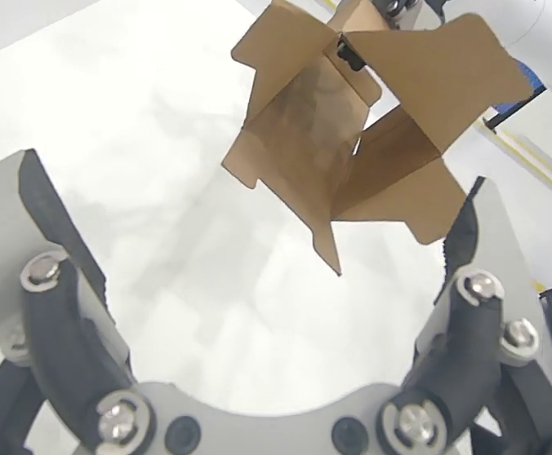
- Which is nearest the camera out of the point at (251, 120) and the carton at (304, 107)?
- the point at (251, 120)
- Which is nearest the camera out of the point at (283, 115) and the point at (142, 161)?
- the point at (283, 115)
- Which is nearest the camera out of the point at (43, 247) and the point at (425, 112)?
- the point at (43, 247)
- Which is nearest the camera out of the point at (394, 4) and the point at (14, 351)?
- the point at (14, 351)
